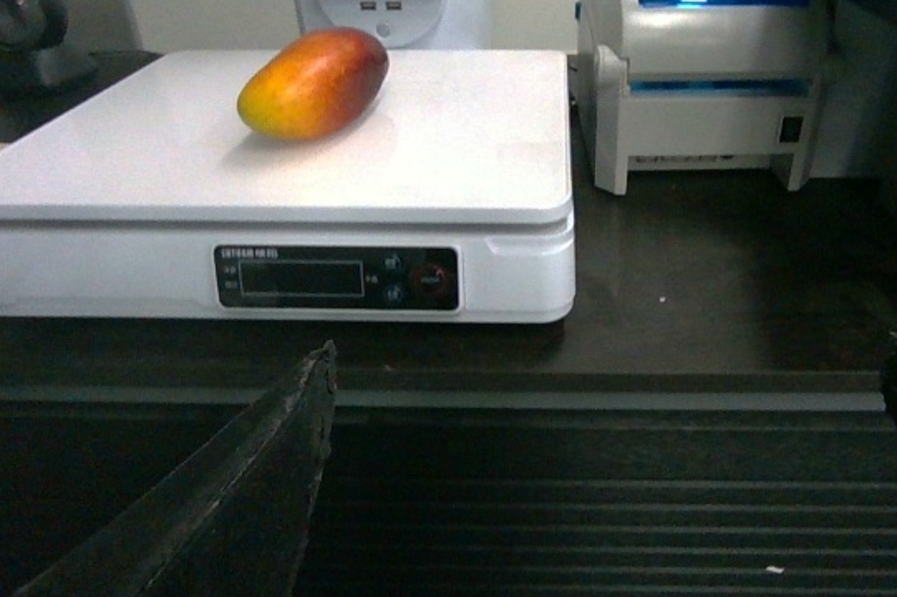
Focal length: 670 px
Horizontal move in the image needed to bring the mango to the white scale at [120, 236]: left.
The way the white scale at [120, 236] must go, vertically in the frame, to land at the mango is up.
